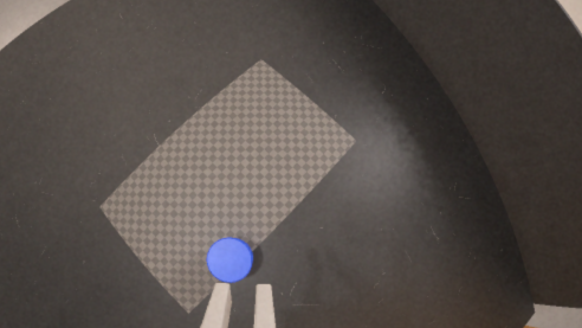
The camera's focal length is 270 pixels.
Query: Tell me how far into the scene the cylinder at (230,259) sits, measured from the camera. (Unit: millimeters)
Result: 290 millimeters
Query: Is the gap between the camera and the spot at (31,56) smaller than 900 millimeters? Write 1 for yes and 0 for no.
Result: 1
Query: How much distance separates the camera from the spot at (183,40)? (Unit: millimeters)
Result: 429 millimeters
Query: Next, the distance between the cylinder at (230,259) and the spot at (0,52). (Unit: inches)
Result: 32.1 inches
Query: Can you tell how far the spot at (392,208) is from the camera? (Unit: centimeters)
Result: 38.9 centimeters
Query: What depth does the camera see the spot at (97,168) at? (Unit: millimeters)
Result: 350 millimeters
